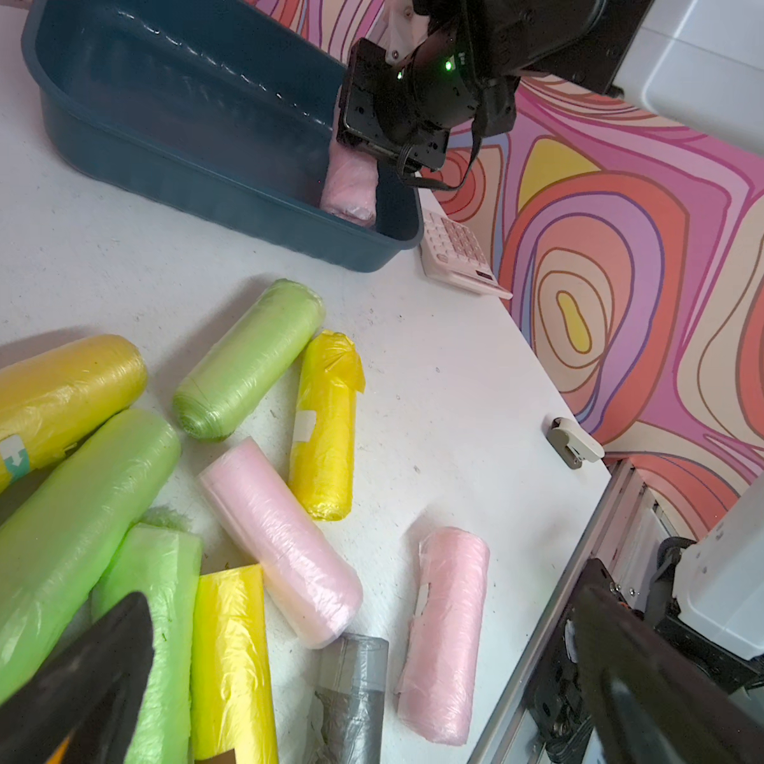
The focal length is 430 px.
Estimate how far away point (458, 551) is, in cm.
34.5
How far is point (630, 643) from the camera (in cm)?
7.5
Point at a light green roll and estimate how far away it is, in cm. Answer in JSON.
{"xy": [222, 391], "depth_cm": 28.9}
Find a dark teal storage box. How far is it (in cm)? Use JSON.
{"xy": [188, 97], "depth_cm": 44.4}
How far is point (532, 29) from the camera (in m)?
0.248
